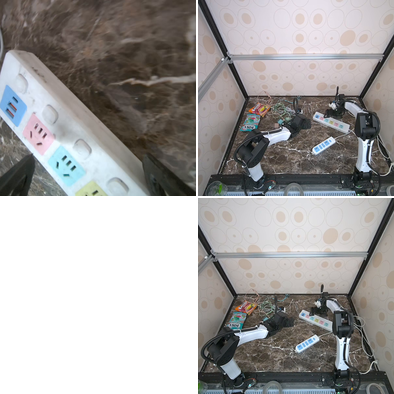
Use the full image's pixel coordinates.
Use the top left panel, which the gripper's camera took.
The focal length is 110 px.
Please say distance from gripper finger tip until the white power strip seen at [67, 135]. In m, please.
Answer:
0.026
